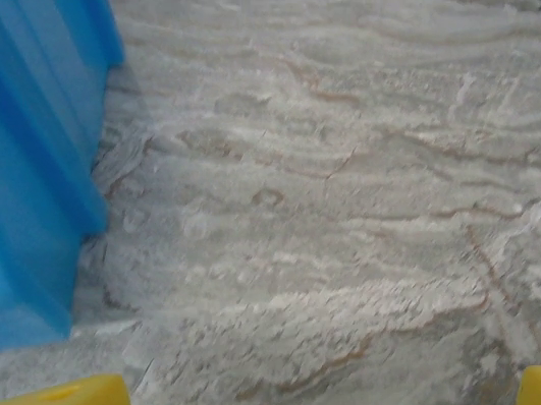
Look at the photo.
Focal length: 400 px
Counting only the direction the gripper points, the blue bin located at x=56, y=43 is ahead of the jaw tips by 5 inches.
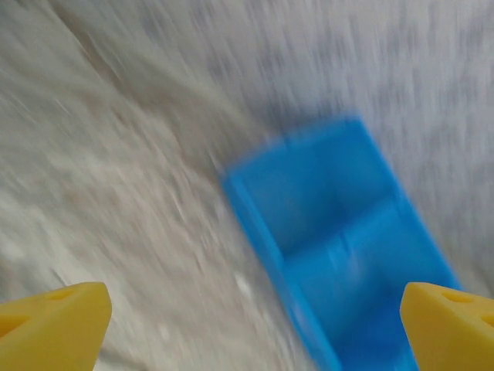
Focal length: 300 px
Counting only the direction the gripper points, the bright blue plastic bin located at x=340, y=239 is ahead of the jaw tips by 9 inches.
